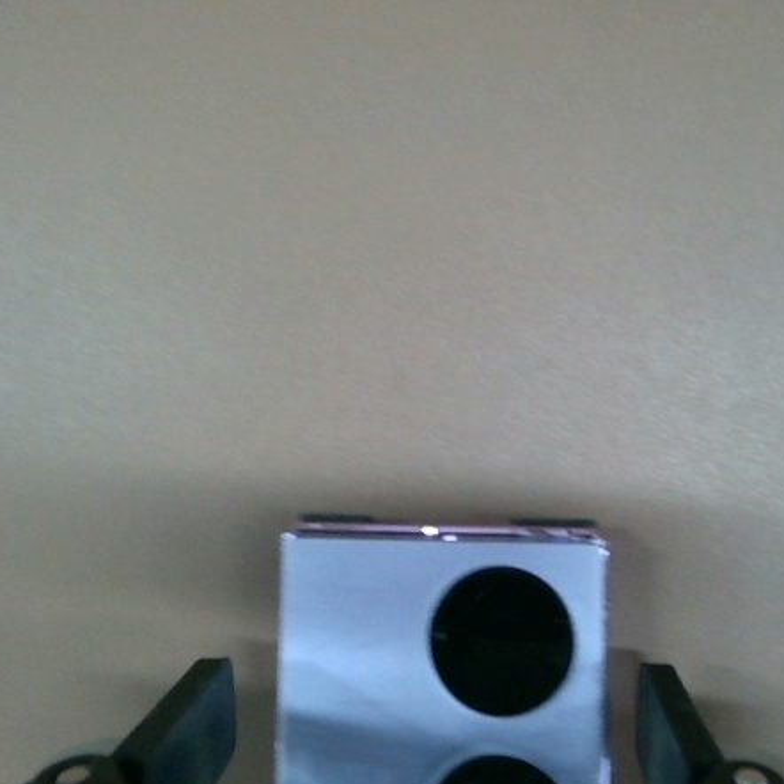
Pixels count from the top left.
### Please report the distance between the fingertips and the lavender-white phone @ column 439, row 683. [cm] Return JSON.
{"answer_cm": 1.9}

